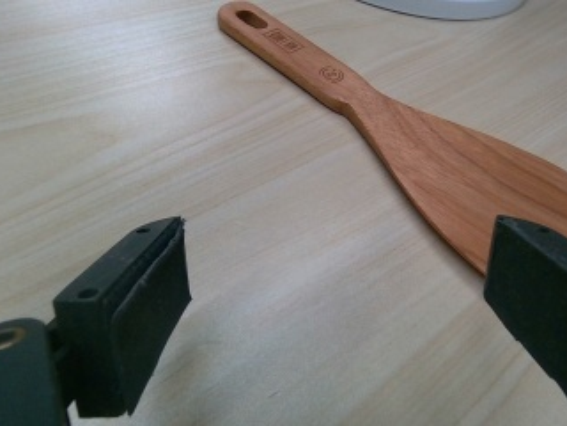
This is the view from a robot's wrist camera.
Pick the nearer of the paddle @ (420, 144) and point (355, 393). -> point (355, 393)
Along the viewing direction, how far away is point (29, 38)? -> 185 mm
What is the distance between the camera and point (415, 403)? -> 112 mm
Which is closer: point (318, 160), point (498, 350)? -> point (498, 350)
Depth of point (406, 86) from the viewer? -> 197 mm
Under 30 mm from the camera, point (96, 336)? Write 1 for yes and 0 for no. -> 0
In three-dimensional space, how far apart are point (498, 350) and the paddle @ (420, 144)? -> 87 mm
